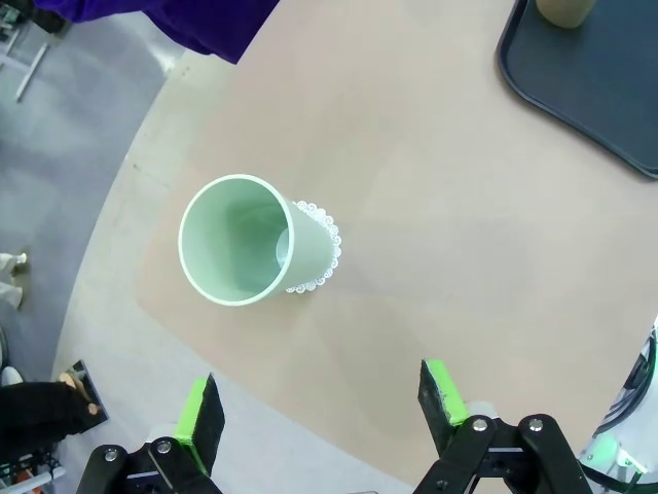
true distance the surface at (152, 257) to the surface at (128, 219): 1.206 metres
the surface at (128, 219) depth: 1.440 metres
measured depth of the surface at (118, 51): 1.551 metres
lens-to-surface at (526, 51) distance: 0.336 metres
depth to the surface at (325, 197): 0.380 metres
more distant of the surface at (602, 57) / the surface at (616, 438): The surface at (616, 438)
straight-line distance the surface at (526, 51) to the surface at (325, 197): 0.290 metres
